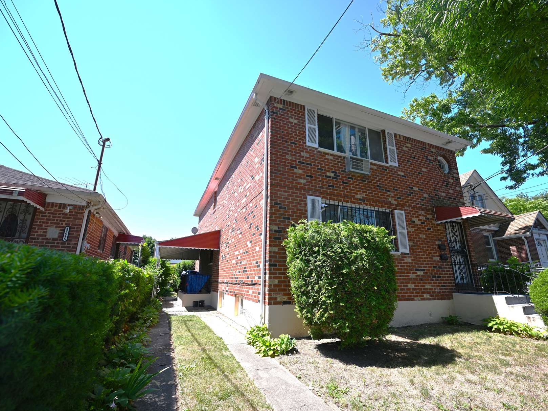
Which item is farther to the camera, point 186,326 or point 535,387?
point 186,326

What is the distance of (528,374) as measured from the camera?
3.90 m

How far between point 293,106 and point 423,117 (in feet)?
37.0

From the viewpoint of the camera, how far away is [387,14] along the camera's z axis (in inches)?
427

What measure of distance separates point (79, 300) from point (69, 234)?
7.78m

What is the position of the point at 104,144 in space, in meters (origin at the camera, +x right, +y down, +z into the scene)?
(-9.93, -3.55, 15.46)

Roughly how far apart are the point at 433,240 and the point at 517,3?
6598 mm

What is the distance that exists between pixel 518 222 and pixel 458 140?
36.8ft

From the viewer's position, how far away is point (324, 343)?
5540 mm

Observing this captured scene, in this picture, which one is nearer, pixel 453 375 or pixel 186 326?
pixel 453 375

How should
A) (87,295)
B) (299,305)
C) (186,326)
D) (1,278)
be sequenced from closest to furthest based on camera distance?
1. (1,278)
2. (87,295)
3. (299,305)
4. (186,326)

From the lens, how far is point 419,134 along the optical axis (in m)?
9.52

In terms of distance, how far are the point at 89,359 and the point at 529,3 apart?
6609 millimetres

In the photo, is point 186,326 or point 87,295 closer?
point 87,295

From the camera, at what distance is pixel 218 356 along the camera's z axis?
4716 millimetres

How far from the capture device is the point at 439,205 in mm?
9159

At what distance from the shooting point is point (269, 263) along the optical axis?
6139 millimetres

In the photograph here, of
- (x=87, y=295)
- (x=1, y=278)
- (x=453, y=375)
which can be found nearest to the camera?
(x=1, y=278)

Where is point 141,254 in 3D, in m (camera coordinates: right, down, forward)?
(-12.45, 4.62, 24.83)

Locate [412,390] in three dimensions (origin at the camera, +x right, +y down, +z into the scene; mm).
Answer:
(1835, 2451, 3392)

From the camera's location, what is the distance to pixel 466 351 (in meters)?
4.96

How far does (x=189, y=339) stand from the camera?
5.87 meters

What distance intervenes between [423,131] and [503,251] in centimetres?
1264
